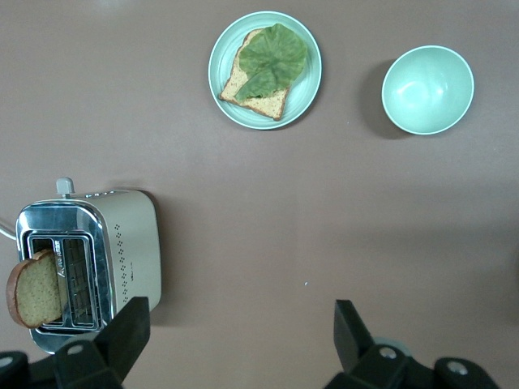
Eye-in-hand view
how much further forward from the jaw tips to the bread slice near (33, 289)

~28.6 centimetres

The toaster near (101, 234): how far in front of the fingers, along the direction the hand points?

~29.3 centimetres

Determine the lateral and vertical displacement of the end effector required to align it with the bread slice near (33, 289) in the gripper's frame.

Left: 32.6 centimetres, down: 9.8 centimetres

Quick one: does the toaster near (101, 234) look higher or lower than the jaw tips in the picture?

Higher

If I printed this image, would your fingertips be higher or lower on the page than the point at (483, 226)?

Lower

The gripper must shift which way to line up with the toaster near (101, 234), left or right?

Left

